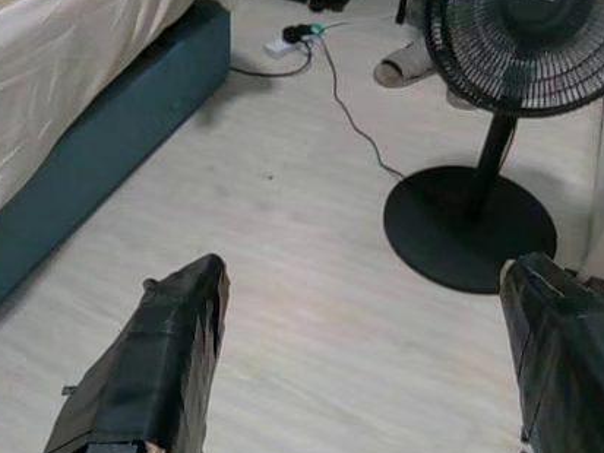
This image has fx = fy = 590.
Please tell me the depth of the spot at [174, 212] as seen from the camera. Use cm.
116.8

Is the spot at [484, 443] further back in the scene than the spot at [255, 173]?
no

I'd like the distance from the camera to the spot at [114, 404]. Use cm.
6.8

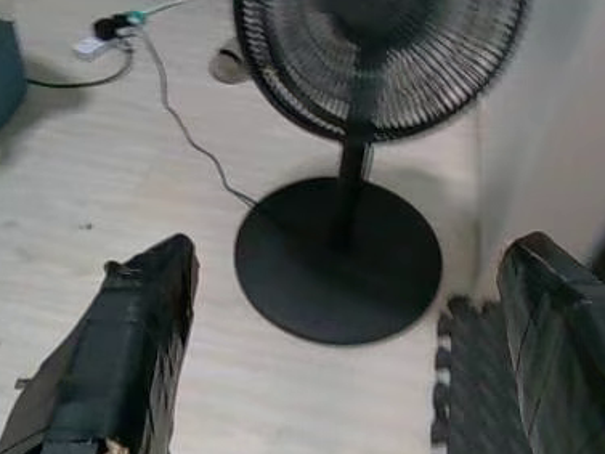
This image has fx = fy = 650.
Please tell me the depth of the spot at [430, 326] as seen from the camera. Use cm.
98.4

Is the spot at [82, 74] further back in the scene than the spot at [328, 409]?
yes

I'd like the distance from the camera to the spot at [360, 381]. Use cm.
91.9

